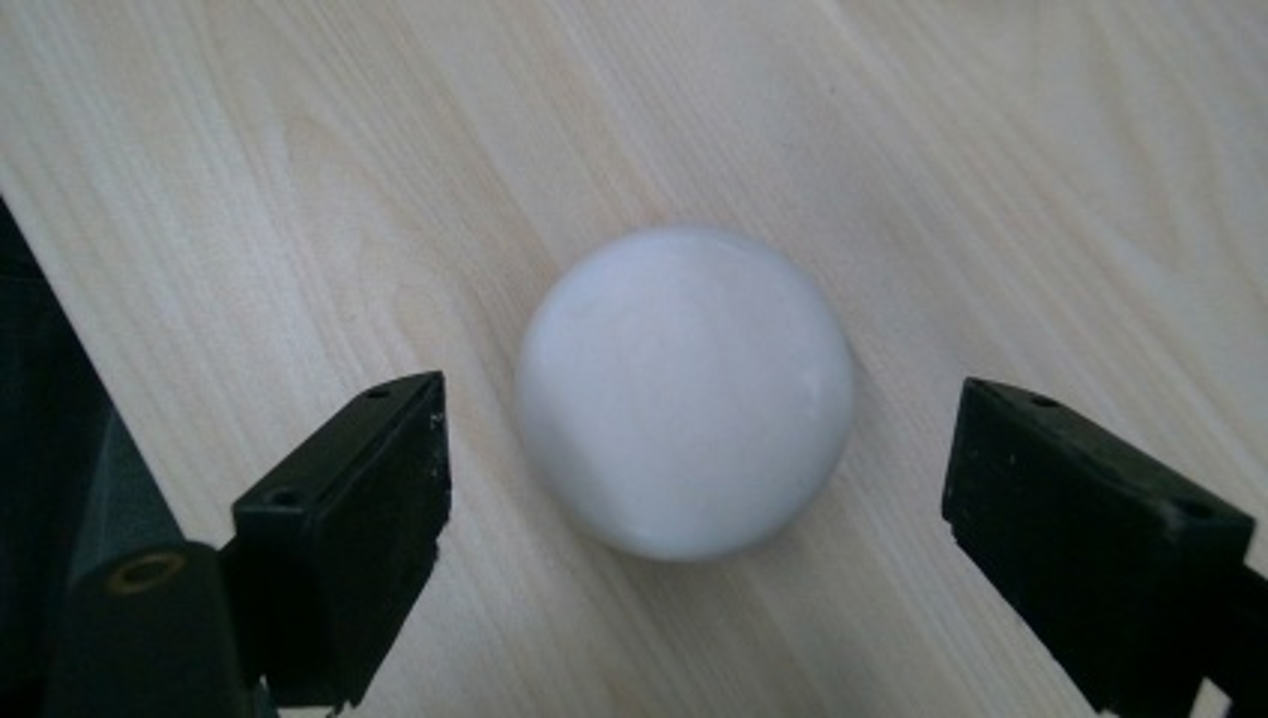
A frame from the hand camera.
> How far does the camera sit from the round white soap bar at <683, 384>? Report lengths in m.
0.120 meters
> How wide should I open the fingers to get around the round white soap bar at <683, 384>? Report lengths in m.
0.062 meters
